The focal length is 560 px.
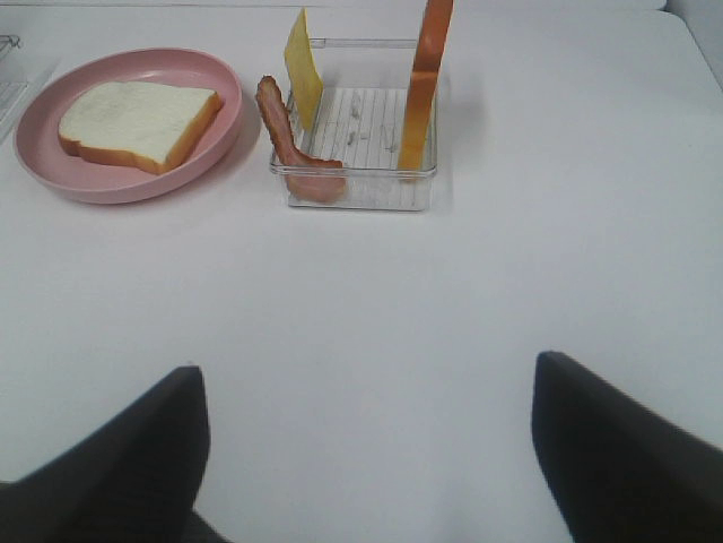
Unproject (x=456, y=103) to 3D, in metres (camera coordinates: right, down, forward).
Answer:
(0.094, -0.147, 0.563)

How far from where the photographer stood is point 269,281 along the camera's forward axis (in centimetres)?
43.1

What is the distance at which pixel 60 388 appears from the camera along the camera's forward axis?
381 mm

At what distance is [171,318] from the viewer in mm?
413

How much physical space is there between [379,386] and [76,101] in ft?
1.339

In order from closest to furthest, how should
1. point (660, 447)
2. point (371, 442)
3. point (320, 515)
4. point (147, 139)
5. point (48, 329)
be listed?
point (660, 447), point (320, 515), point (371, 442), point (48, 329), point (147, 139)

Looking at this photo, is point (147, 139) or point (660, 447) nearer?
point (660, 447)

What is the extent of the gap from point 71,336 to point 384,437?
23.4cm

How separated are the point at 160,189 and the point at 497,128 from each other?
0.310 meters

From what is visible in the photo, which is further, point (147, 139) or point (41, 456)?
point (147, 139)

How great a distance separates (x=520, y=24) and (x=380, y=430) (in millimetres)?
504

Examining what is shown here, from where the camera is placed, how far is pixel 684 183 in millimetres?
482

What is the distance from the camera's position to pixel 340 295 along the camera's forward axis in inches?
16.57

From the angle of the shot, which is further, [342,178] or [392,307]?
[342,178]

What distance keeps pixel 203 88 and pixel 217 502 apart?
0.381 metres

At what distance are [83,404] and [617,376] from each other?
0.350 m

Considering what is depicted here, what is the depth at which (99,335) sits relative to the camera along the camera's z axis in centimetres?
40.6

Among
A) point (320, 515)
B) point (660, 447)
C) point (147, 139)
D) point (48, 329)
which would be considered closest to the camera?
point (660, 447)

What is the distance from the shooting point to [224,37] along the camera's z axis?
25.67 inches

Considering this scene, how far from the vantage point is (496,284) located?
423 millimetres

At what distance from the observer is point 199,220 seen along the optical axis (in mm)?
475

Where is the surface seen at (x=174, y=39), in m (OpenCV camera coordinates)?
(-0.215, -0.243, 0.653)

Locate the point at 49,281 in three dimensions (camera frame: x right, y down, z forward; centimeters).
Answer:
(-24.0, 2.3, 43.8)
